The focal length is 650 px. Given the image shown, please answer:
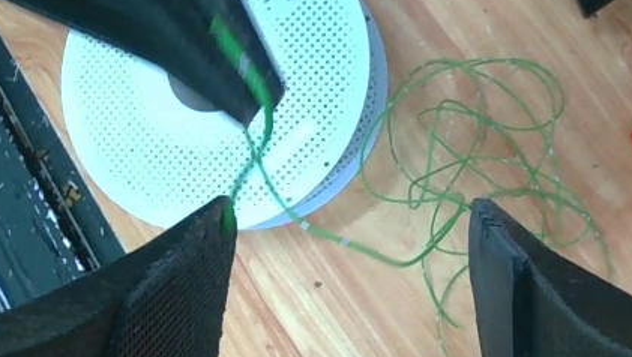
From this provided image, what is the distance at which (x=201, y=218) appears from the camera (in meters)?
0.13

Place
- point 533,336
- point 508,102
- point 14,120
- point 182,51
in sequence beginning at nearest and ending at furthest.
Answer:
point 533,336 < point 182,51 < point 508,102 < point 14,120

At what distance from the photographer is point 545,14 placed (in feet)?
1.33

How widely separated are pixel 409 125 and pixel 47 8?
290mm

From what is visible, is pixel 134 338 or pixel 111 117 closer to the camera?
pixel 134 338

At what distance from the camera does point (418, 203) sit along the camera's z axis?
424 millimetres

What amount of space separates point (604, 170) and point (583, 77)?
0.06 metres

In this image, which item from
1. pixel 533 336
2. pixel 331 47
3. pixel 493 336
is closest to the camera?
pixel 533 336

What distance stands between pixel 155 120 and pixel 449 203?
7.58 inches

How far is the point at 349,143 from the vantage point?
37.1 cm

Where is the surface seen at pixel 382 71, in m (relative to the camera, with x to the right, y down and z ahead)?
(0.045, -0.072, 0.426)

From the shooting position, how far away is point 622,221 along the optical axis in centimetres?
38.8

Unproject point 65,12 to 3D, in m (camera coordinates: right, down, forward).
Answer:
(-0.063, -0.042, 0.168)

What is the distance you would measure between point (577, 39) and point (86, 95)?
0.32 meters

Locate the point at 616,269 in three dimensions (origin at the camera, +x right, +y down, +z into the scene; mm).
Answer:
(186, 56, 388)

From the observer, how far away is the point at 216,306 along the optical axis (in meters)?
0.13

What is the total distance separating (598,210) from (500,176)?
0.210 ft

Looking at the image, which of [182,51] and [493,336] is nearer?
[493,336]

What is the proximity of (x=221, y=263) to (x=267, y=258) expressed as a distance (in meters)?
0.32

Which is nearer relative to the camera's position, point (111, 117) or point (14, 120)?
point (111, 117)

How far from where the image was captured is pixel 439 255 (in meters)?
0.42

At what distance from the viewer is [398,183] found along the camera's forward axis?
0.43 meters

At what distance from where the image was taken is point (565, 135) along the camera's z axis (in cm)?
39.9
